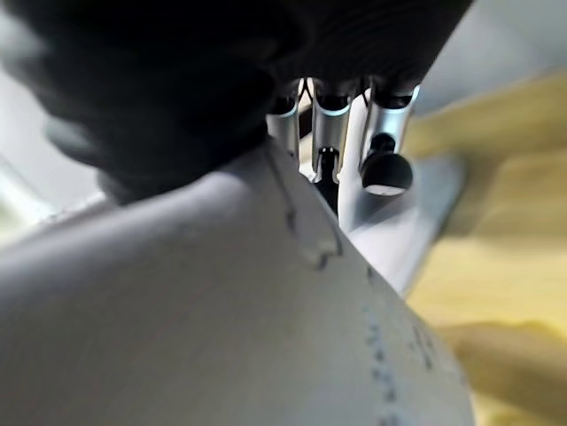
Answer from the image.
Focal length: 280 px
what is distance between the point at [192, 207] and the point at [167, 280]
Measure in centimetres. -> 1.6 cm
What's the depth to the point at [259, 125] (centimetres)? -> 6.4 cm
Between the point at [466, 18] and the point at [244, 363], which is at greater depth? -> the point at [466, 18]
Give me the range from the camera to the point at [93, 349]. Measure in centimetres. -> 6.3 cm
What's the range from the camera to the point at [167, 280] (centimetres)? -> 4.7 cm
How far away from the viewer does the point at [48, 335] sit (centimetres)? -> 6.2 cm
So how far away from us is the point at [192, 207] in this picture (centimetres)? -> 5.7 cm
What's the as-the-crow-flies distance from the point at [244, 363] to the point at [93, 349] (centimetres)? -> 3.9 cm
